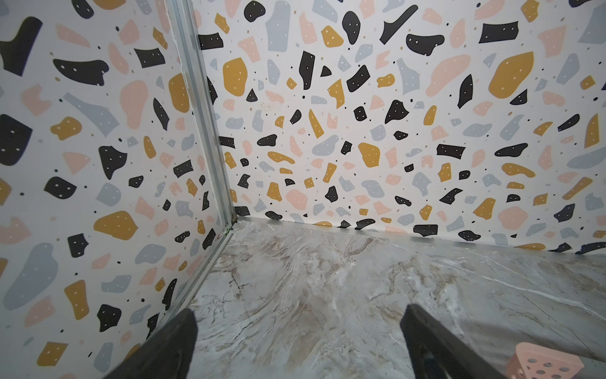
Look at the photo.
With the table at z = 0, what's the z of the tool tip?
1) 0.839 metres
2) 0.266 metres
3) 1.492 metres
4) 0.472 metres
2) 0.266 metres

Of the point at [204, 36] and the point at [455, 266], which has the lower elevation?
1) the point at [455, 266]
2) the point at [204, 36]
1) the point at [455, 266]

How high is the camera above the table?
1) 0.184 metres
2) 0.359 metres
2) 0.359 metres

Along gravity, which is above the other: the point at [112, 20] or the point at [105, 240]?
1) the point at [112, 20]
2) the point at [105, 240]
1) the point at [112, 20]

